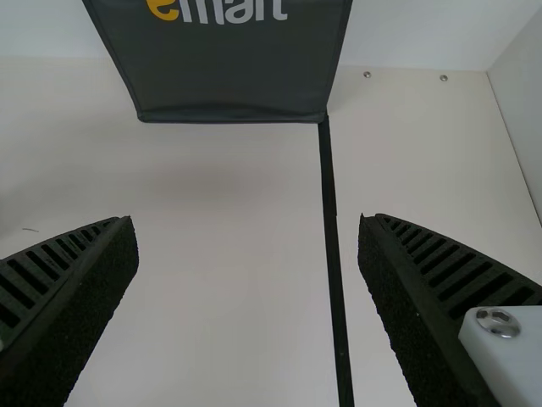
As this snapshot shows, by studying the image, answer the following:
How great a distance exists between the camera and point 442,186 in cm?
50.1

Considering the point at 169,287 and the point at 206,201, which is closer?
the point at 169,287

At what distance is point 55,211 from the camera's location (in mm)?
458

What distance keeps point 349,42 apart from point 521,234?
0.398m

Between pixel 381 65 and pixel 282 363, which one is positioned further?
pixel 381 65

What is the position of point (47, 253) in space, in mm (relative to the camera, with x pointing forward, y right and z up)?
(88, -60, -13)

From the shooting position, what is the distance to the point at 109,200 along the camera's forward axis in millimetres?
468

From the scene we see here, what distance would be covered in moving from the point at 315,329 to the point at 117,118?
1.429ft

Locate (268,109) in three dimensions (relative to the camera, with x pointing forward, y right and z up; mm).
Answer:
(507, -4, 142)

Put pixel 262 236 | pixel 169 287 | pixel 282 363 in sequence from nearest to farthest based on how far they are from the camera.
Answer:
pixel 282 363 → pixel 169 287 → pixel 262 236

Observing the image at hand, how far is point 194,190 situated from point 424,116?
397mm

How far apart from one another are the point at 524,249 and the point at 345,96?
354 mm

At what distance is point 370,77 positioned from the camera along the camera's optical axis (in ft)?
1.929

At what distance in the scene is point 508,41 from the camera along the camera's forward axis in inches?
21.59

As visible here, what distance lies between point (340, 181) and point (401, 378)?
268 mm

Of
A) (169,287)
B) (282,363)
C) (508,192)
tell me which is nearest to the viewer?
(282,363)

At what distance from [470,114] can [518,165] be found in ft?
0.375

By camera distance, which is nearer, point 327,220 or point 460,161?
point 327,220

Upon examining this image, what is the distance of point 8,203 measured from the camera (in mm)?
460

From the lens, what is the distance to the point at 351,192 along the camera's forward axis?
0.489 meters

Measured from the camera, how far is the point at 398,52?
0.573 metres

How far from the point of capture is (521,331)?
0.196 feet

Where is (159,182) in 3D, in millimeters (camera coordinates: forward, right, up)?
(483, -163, 30)
